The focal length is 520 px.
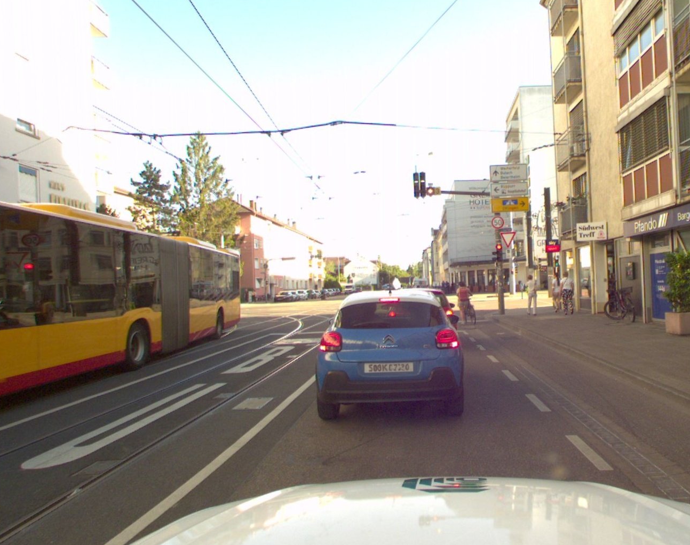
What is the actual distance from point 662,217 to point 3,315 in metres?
13.1

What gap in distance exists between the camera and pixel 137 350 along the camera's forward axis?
37.0 feet

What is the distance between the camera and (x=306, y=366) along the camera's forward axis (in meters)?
10.2

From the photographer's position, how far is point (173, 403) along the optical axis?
7363 mm

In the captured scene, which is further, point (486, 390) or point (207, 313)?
point (207, 313)

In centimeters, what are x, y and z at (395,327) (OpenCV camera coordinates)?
(60, 60, 575)

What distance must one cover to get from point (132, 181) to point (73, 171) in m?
41.1

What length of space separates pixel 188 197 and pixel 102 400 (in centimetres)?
5696

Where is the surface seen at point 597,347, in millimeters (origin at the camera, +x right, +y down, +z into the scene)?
(4991, 1476, 9467)

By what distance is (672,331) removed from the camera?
1045cm

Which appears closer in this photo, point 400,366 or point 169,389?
point 400,366

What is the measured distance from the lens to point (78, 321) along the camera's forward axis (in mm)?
9319

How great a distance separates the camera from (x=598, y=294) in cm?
1742

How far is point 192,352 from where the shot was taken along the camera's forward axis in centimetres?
1385

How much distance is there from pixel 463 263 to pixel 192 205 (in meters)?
35.5

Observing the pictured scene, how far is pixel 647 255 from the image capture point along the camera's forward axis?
1334cm

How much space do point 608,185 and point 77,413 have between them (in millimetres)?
15579

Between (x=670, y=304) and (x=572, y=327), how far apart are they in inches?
129

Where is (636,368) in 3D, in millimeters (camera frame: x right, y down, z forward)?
(4459, 1447, 7216)

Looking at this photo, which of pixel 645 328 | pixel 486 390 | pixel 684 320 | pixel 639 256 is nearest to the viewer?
pixel 486 390

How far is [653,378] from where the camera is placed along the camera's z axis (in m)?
6.42

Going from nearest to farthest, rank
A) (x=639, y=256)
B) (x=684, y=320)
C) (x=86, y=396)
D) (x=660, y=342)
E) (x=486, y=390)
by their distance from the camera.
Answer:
(x=486, y=390)
(x=86, y=396)
(x=660, y=342)
(x=684, y=320)
(x=639, y=256)
